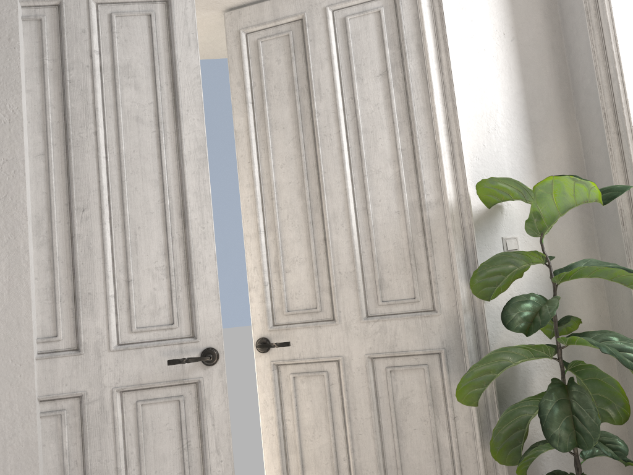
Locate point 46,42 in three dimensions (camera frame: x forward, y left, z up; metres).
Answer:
(2.51, 1.23, 0.91)

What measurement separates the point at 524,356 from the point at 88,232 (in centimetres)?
191

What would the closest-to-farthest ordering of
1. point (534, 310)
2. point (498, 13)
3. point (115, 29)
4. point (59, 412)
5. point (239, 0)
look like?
point (534, 310) < point (59, 412) < point (115, 29) < point (498, 13) < point (239, 0)

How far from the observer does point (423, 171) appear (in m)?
2.62

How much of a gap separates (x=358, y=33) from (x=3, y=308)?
2.10 meters

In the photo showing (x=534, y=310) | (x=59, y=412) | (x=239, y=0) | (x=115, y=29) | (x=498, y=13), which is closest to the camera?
(x=534, y=310)

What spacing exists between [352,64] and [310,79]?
0.77 feet

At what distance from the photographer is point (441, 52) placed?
2.63 m

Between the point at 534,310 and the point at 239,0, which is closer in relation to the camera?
the point at 534,310

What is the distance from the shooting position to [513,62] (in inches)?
106

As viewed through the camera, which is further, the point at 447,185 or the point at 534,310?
the point at 447,185

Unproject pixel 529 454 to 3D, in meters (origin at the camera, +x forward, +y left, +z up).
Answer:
(2.14, -0.83, -0.83)

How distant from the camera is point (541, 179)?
8.62 ft

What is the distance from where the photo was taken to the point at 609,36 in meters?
2.37

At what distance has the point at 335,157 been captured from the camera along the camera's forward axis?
9.04ft

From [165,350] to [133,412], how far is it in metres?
0.30

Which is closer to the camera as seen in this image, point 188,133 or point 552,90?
point 188,133

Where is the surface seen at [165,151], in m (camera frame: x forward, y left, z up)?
(2.51, 0.69, 0.42)

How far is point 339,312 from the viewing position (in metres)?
2.69

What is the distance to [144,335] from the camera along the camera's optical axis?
2.40m

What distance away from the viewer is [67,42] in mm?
2504

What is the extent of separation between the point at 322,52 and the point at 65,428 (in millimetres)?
2134

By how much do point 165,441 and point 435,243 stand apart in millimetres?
1496
